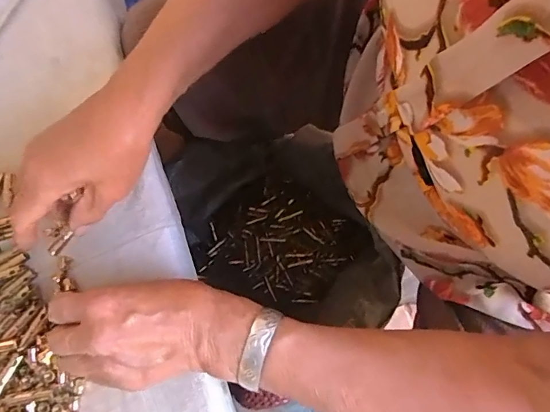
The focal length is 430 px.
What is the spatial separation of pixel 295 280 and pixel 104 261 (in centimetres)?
33.4

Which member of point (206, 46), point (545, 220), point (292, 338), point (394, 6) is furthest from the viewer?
point (206, 46)

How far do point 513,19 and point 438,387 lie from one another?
0.625 feet

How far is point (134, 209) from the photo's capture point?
37.4 centimetres

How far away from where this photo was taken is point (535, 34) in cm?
17.4

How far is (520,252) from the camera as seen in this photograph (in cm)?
21.8

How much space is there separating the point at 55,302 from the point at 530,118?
313 mm

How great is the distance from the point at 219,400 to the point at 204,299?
0.10 m

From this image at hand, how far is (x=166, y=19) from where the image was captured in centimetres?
30.3

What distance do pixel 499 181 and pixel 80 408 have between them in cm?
34.9

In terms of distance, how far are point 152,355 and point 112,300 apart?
0.05m

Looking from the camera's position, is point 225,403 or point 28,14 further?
point 28,14

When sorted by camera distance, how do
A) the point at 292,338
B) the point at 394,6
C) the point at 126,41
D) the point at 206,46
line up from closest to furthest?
1. the point at 394,6
2. the point at 292,338
3. the point at 206,46
4. the point at 126,41

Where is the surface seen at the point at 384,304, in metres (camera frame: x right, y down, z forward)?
(0.120, 0.108, 0.473)

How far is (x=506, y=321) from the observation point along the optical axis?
0.34m

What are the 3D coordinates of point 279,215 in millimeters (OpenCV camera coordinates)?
(7, 15, 666)

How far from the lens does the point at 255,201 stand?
687 mm

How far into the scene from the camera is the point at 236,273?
675 millimetres

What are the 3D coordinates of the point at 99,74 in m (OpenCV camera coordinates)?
(-0.162, -0.121, 0.400)

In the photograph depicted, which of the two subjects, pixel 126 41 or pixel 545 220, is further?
pixel 126 41

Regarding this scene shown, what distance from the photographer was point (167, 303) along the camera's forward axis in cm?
29.5

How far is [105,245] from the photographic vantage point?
0.37 meters

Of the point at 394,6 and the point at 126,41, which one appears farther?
the point at 126,41
